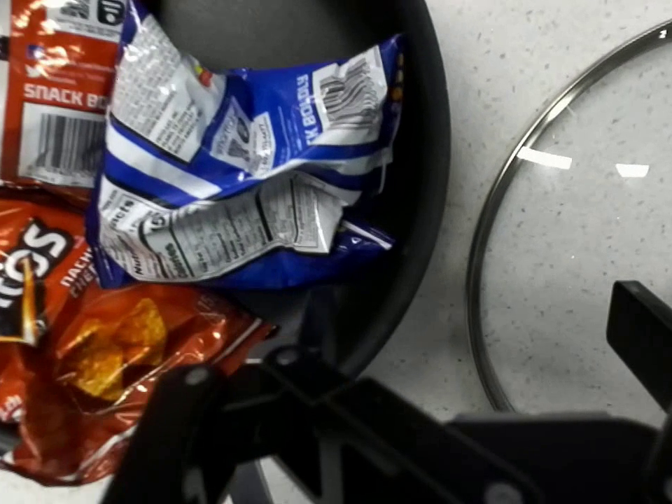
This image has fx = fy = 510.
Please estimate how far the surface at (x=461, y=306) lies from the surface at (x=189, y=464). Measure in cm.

Approximately 20.9 cm.

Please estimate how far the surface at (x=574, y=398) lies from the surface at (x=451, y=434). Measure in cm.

Approximately 24.1 cm.

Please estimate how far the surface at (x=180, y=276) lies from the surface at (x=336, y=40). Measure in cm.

Approximately 12.9 cm.

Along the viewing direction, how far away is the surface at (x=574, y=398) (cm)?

28.3 cm.

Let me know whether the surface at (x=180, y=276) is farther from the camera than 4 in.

yes

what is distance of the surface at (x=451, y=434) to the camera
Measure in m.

It's 0.080 m away.

